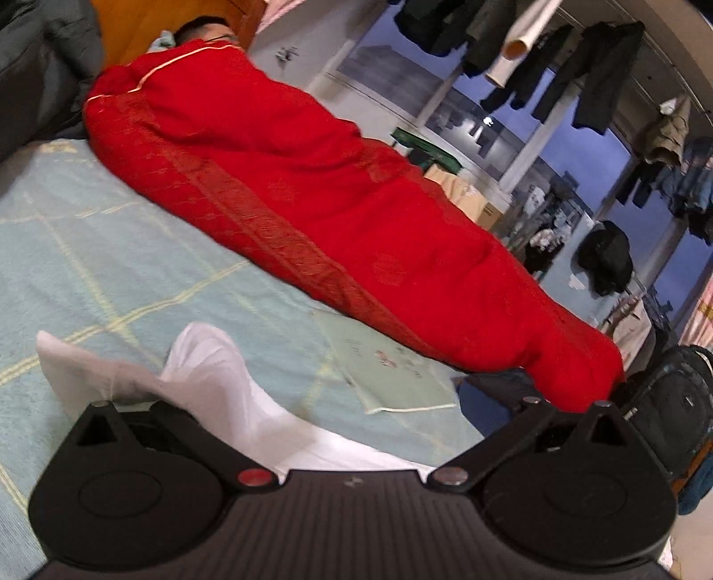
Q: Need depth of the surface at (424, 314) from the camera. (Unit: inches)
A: approx. 19.5 inches
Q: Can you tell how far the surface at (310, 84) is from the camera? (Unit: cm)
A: approx. 202.3 centimeters
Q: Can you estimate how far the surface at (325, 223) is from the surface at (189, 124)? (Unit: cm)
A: approx. 26.2 centimeters
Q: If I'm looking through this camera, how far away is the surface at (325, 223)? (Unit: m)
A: approx. 0.446 meters
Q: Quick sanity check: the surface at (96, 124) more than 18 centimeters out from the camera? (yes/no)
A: yes
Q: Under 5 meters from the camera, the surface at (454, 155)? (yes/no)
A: yes
